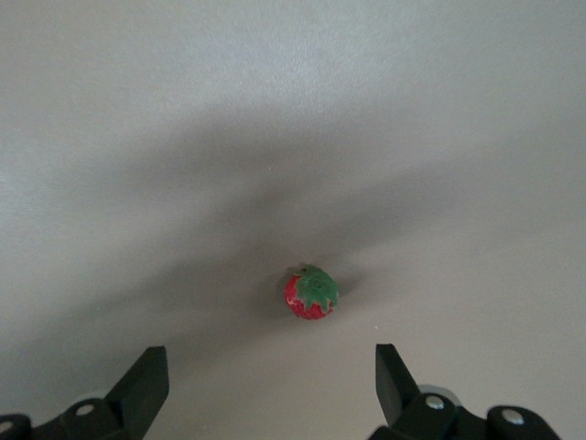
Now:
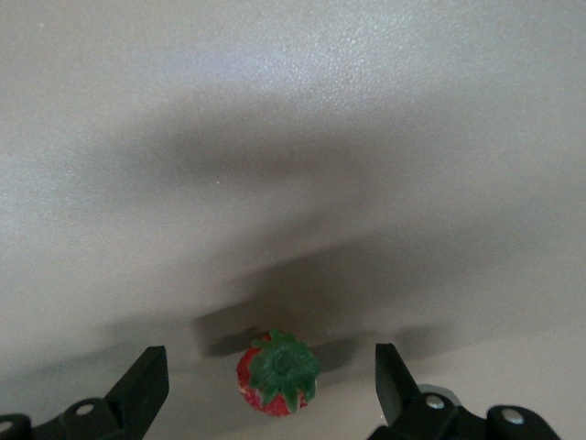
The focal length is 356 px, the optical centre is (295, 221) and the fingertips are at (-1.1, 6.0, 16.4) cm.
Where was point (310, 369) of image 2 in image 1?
[333, 287]
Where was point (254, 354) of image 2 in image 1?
[297, 279]
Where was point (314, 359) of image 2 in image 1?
[334, 281]
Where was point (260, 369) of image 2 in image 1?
[302, 287]
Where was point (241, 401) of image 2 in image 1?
[285, 310]
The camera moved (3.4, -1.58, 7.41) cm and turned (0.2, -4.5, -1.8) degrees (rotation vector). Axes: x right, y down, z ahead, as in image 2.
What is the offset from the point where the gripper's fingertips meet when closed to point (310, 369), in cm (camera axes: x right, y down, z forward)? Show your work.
In image 1: (333, 287)
Lens distortion: small
Without the rotation = (333, 287) rotated by (-0.2, 4.5, 1.8) degrees = (359, 291)
Parallax in y = 291 - 369 = -78 px
Pixels from centre = 291 - 221 = 70 px
Depth = (focal length * move down - pixels from centre * move ahead) / parallax = (356 * (-1.58) - 70 * 7.41) / (-78) = (-562.48 - 518.7) / (-78) = -1081.18 / (-78) = 13.9 cm
Right of the camera = (x - centre x) * depth / focal length = (310 - 295) * 13.9 / 356 = 0.6 cm
Down from the camera = (y - centre y) * depth / focal length = (369 - 221) * 13.9 / 356 = 5.8 cm
From the fingertips = (right, down, depth) - fingertips = (0.6, 5.8, 13.9) - (-1.1, 6.0, 16.4) = (1.7, -0.2, -2.5) cm
Between the fingers? maybe
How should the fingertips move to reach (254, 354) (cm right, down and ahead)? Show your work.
In image 1: (297, 279)
Lens distortion: small
Without the rotation = (297, 279) rotated by (-0.2, 4.5, 1.8) degrees = (323, 281)
Parallax in y = 281 - 354 = -73 px
Pixels from centre = 281 - 221 = 60 px
Depth = (focal length * move down - pixels from centre * move ahead) / parallax = (356 * (-1.58) - 60 * 7.41) / (-73) = (-562.48 - 444.6) / (-73) = -1007.08 / (-73) = 13.8 cm
Right of the camera = (x - centre x) * depth / focal length = (254 - 295) * 13.8 / 356 = -1.6 cm
Down from the camera = (y - centre y) * depth / focal length = (354 - 221) * 13.8 / 356 = 5.2 cm
From the fingertips = (right, down, depth) - fingertips = (-1.6, 5.2, 13.8) - (-1.1, 6.0, 16.4) = (-0.5, -0.8, -2.6) cm
Between the fingers? maybe
